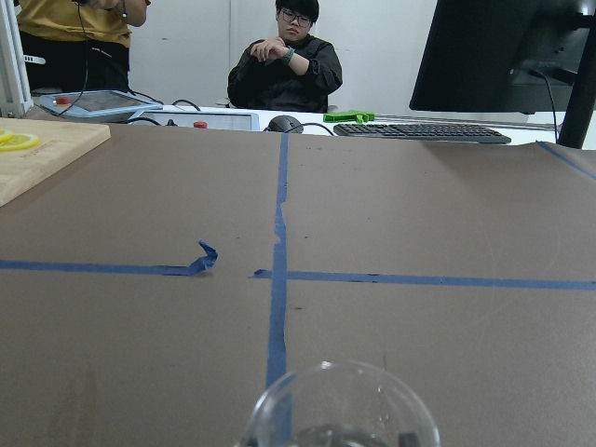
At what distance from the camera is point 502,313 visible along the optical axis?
0.275 meters

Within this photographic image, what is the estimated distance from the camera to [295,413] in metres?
0.190

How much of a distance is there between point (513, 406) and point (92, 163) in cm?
45.6

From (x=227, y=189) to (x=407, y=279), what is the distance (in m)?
0.213

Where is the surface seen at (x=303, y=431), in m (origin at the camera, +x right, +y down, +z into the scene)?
(0.002, 0.088, 0.181)

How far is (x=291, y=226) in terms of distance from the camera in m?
0.369

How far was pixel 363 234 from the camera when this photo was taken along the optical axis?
14.39 inches

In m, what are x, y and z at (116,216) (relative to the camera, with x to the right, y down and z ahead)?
(-0.155, -0.005, 0.366)

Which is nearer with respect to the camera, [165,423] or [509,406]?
[165,423]

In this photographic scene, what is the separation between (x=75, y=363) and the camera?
0.214m

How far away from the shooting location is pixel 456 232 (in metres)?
0.381

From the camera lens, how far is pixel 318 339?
24.2 centimetres

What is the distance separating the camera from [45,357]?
0.216m

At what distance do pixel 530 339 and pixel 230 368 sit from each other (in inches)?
6.87

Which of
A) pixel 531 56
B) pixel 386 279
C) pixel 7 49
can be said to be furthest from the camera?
pixel 531 56

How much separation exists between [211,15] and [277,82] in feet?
2.295

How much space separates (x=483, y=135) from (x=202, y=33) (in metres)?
1.756

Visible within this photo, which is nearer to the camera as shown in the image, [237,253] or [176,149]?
[237,253]

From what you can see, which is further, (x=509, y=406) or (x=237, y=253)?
(x=237, y=253)

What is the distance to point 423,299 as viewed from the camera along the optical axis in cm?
28.4

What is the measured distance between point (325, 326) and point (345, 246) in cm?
10.3

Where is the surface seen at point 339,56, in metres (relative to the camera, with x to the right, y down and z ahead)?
(0.226, -0.931, 2.419)

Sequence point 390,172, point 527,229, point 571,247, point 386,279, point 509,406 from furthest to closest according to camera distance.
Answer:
1. point 390,172
2. point 527,229
3. point 571,247
4. point 386,279
5. point 509,406
